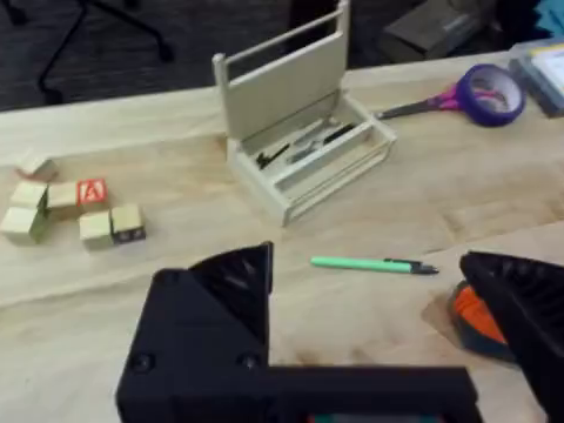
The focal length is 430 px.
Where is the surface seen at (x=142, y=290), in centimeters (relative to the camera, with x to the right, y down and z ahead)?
(-14.9, 8.5, 45.5)

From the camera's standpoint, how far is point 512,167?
597mm

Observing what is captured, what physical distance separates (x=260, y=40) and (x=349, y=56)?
430mm

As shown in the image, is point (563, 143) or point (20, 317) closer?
point (20, 317)

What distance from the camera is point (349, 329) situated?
0.455m

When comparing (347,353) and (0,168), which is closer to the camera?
(347,353)

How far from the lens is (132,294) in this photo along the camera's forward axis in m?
0.452

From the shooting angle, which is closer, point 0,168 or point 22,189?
point 22,189

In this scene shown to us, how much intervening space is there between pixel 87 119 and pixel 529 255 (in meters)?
0.591

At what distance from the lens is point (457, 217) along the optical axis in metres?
0.543

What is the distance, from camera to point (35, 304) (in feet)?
1.433

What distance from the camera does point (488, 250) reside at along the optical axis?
1.713ft

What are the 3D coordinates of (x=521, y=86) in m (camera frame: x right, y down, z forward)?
(0.352, -0.184, 0.641)

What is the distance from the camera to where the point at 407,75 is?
675 mm

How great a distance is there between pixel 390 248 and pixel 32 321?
1.301 ft

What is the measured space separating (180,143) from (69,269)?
8.18 inches

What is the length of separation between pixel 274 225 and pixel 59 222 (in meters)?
0.249

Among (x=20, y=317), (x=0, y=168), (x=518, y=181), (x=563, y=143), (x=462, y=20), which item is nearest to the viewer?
(x=20, y=317)

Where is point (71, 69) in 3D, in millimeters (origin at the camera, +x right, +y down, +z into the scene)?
(-913, -612, 1844)

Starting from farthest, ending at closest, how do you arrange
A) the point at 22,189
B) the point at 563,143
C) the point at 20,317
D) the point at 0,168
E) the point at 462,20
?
the point at 462,20
the point at 563,143
the point at 0,168
the point at 22,189
the point at 20,317

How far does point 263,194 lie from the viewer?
501mm

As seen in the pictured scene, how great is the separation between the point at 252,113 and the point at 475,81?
1.228 feet

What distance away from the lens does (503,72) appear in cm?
64.7
